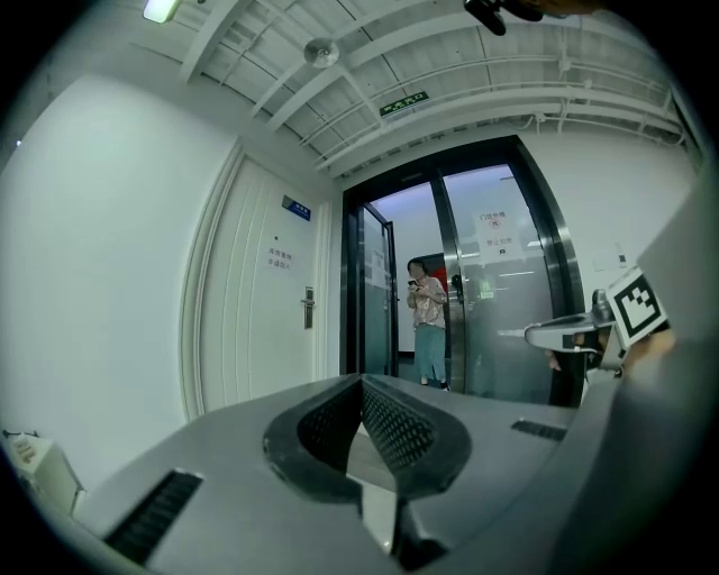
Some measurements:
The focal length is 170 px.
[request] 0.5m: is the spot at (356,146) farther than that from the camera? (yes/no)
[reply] yes
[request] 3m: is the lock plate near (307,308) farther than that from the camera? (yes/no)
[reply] no
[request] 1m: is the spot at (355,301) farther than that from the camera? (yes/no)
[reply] yes
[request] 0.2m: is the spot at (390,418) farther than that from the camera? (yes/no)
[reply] no
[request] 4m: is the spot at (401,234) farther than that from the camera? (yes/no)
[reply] no
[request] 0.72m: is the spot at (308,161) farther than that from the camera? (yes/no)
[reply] yes
